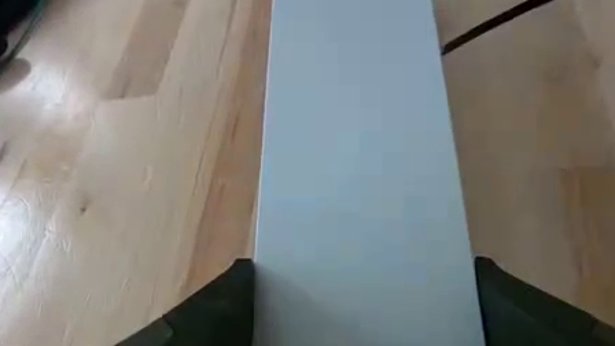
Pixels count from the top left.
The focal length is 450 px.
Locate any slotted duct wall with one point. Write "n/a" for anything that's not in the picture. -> n/a
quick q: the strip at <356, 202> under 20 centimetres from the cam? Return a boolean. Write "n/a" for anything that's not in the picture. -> True
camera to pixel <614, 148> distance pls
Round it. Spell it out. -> Twenty-one centimetres.
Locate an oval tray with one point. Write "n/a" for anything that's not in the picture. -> n/a
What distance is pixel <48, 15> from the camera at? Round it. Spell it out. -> Forty-two centimetres.
